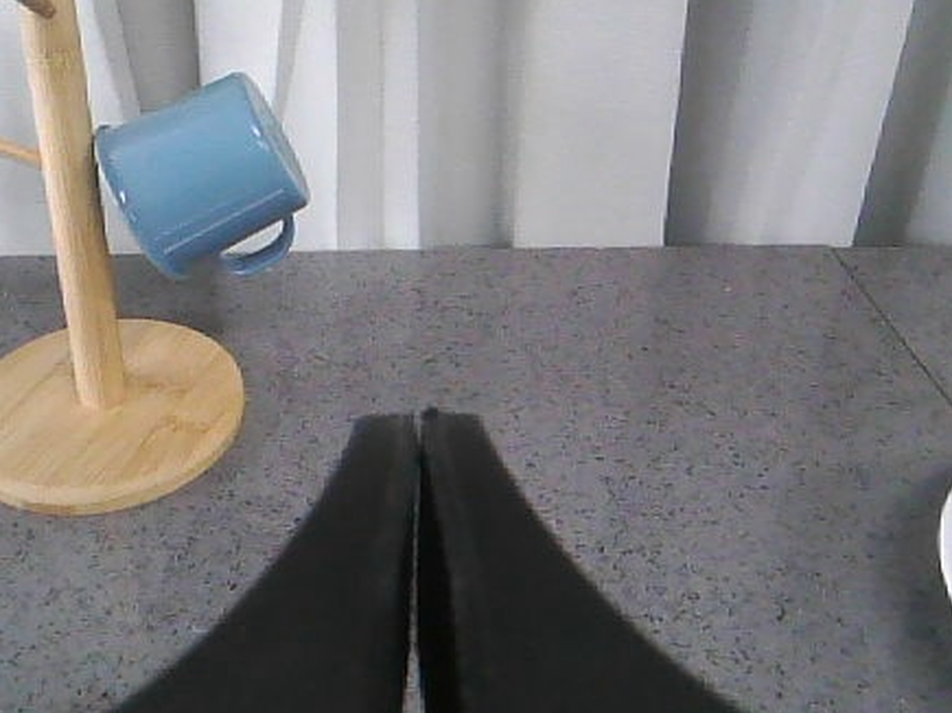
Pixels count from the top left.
Input: If x were measured rightward from the left edge, which of the cup and the image centre would have the higher x, the object or the centre?
Output: the centre
Input: Turning the camera which way, right or left, would succeed in moving the cup toward the centre of the frame?
Output: left
